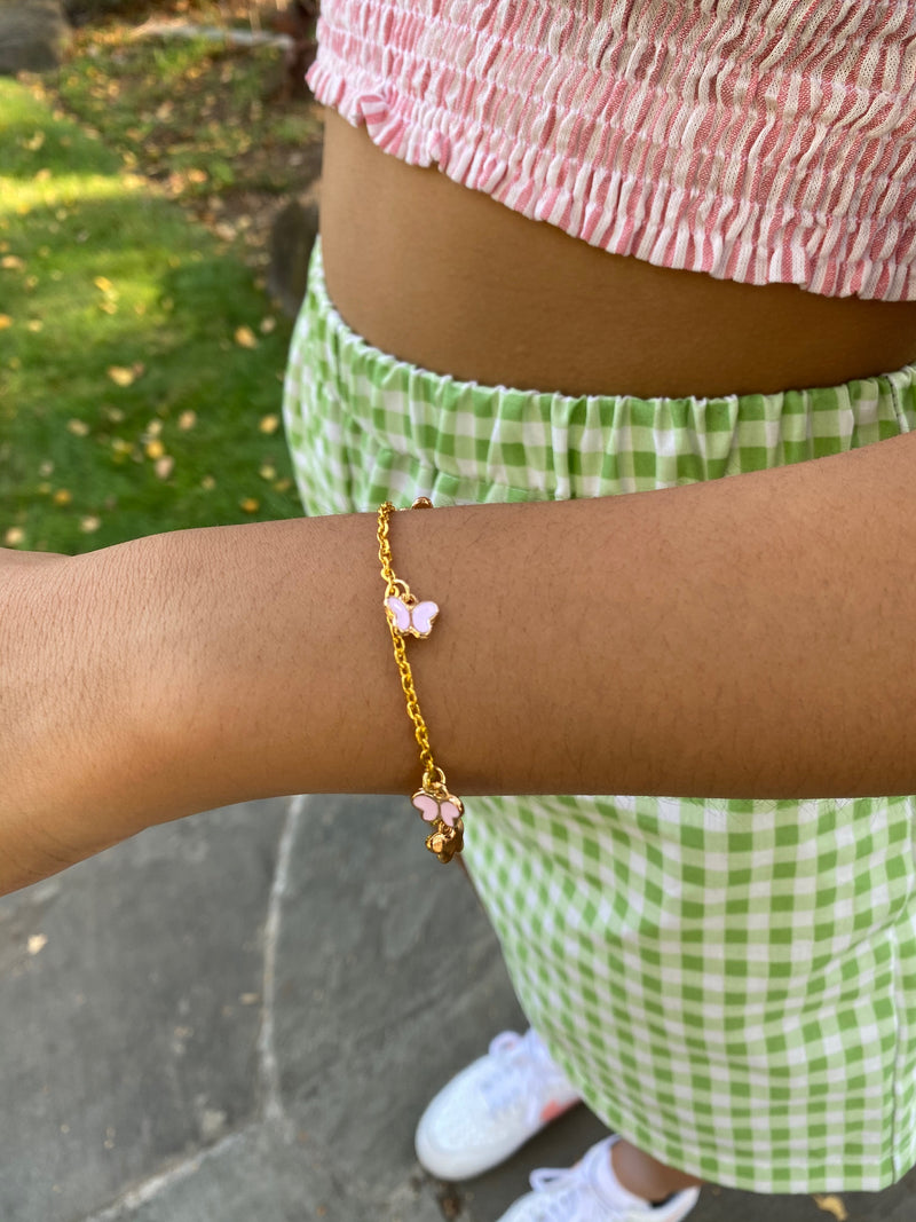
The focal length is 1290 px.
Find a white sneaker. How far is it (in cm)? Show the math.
Position in the image: (492, 1109)
Edges: (424, 1166), (550, 1058)
Apparent size = √((550 - 424)² + (1166 - 1058)²) = 166 px
Physical size ≈ 13.0 cm
Distance = focal length × physical size / apparent size = 1290 × 13.0 / 166 = 101.0 cm
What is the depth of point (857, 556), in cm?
41.9
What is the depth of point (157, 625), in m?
0.442
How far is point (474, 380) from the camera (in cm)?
60.3
